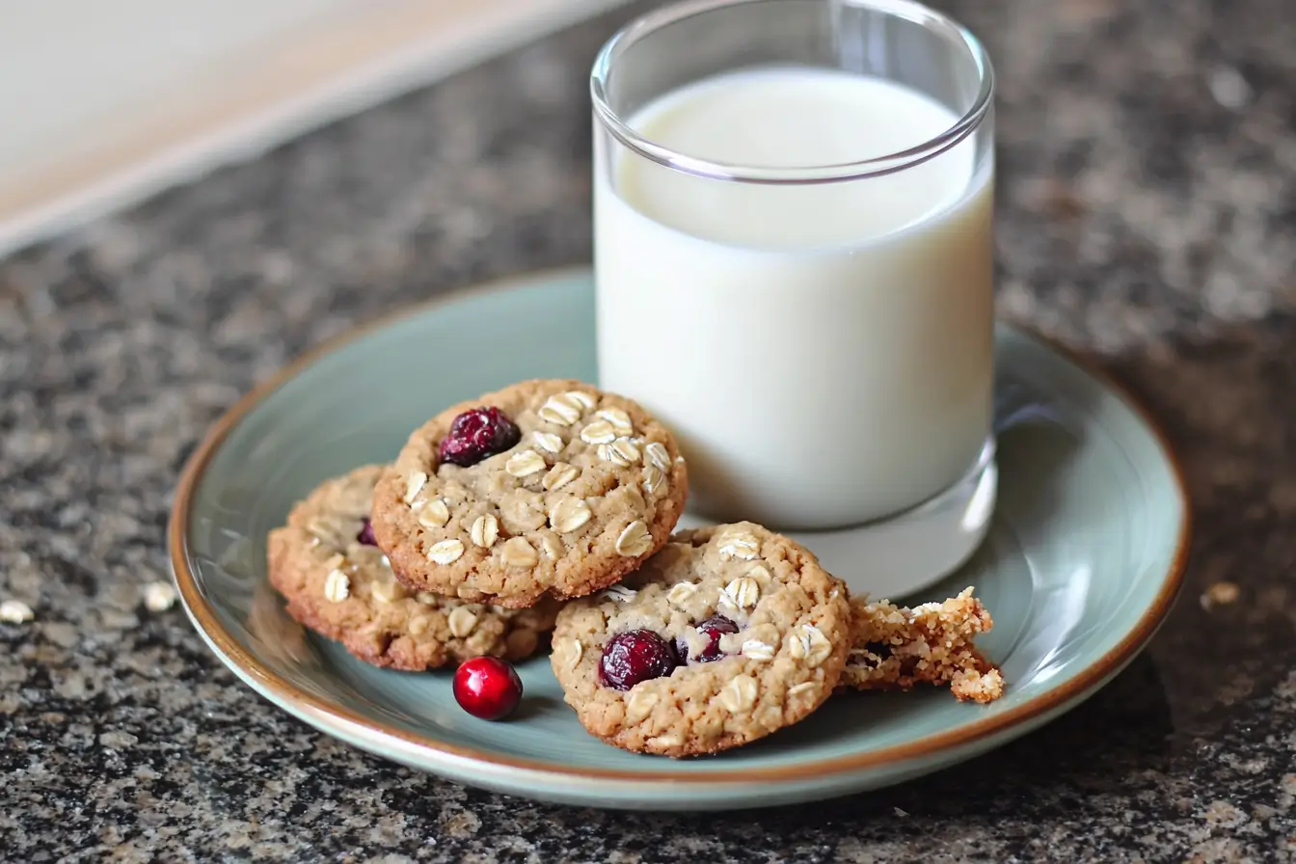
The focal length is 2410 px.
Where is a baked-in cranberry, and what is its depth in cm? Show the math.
Position in the image: (478, 437)
Edges: (441, 451), (516, 423)
Size in the image = √((516 - 441)² + (451 - 423)²) = 80 px
Actual size ≈ 1.5 cm
Distance = focal length · actual size / size in the image = 2410 · 1.5 / 80 = 45.2 cm
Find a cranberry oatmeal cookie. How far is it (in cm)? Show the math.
Position in the image: (529, 494)
Edges: (373, 525), (682, 465)
Size in the image = √((682 - 373)² + (525 - 465)²) = 315 px
Actual size ≈ 5.9 cm
Distance = focal length · actual size / size in the image = 2410 · 5.9 / 315 = 45.1 cm
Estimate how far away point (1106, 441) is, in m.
0.515
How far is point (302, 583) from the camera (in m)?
0.471
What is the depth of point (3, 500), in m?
0.545
